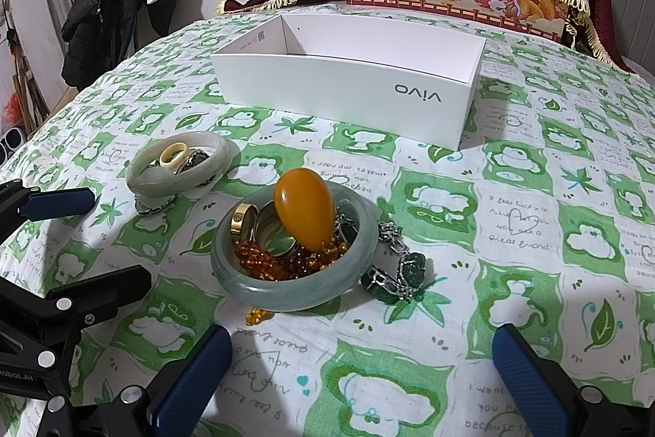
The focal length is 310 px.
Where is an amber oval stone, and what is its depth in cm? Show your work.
Pixel: (303, 201)
Endpoints: (288, 171), (325, 245)
Apparent span = √((325 - 288)² + (245 - 171)²) = 83 px
Actual span ≈ 3.3 cm
Distance = focal length × actual span / apparent span = 310 × 3.3 / 83 = 12.3 cm
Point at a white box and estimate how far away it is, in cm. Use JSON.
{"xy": [402, 77], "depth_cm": 15.1}
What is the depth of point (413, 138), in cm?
18.1
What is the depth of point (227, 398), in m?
0.094
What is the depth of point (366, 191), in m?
0.152
